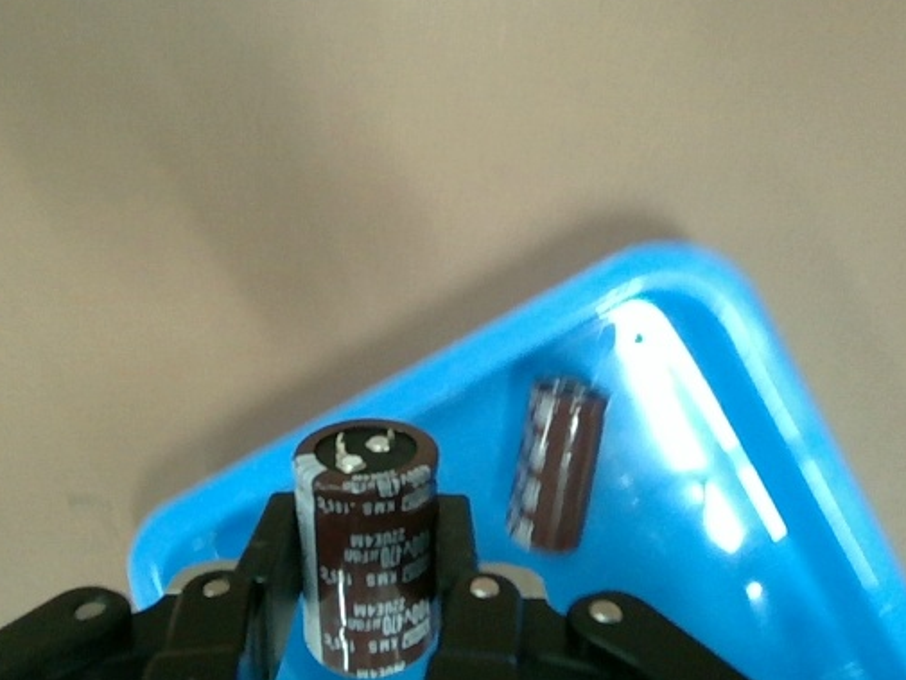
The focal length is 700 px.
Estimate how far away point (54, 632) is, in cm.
10.4
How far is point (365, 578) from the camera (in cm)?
13.7
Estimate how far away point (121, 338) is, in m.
0.289
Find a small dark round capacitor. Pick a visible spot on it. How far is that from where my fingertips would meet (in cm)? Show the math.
Where the fingertips would meet: at (367, 559), depth ~ 16.4 cm
Small dark round capacitor: at (366, 472), depth ~ 13.5 cm
Forward = object depth - fingertip depth = 13.5 - 16.4 = -2.9 cm
Right of the fingertips ~ 0.2 cm
Down from the fingertips ~ -2.8 cm
Total distance = sqrt(forward**2 + right**2 + down**2) = sqrt((-2.9)**2 + 0.2**2 + (-2.8)**2) = 4.0 cm
